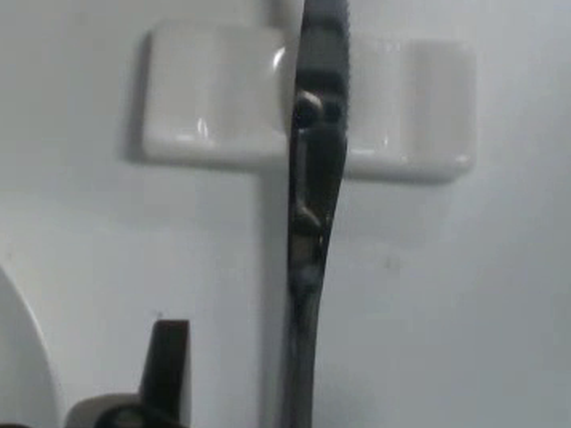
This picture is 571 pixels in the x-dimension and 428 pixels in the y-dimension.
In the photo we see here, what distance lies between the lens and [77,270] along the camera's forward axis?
29.4 centimetres

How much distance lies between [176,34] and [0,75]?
5.7cm

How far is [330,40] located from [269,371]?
0.336ft

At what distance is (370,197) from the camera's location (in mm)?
307

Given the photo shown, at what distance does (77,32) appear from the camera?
0.298 meters

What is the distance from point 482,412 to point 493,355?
0.71 inches

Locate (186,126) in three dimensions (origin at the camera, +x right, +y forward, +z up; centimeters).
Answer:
(-3.0, 28.6, 2.6)

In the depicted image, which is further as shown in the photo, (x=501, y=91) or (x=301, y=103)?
(x=501, y=91)

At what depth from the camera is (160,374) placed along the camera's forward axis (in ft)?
0.495

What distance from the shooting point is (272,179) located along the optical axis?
0.304 m

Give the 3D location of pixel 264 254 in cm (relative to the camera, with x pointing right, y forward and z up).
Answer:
(-0.6, 30.2, -1.3)

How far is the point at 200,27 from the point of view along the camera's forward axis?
0.290 meters

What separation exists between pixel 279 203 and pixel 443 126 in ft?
0.182

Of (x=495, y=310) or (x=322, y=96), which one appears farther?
(x=495, y=310)

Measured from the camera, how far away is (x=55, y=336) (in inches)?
11.47

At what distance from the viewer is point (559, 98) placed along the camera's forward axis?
0.317 meters

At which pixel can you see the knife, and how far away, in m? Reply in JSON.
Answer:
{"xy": [315, 128], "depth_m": 0.286}
